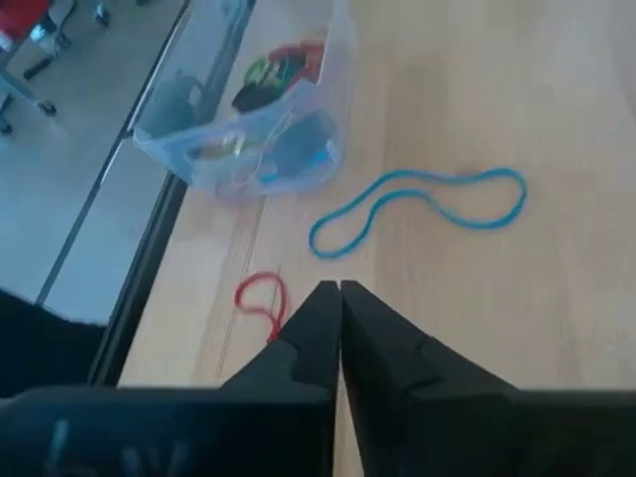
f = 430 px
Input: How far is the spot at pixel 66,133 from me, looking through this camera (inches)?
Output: The spot at pixel 66,133 sits about 107.2 in away.
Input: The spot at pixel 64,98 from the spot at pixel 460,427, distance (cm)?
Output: Close to 373.9 cm.
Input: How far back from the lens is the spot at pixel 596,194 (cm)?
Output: Maybe 22.4 cm.
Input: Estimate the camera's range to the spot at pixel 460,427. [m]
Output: 0.049 m from the camera.
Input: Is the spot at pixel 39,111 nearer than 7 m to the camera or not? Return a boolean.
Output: true
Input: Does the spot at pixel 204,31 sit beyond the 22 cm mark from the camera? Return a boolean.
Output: true
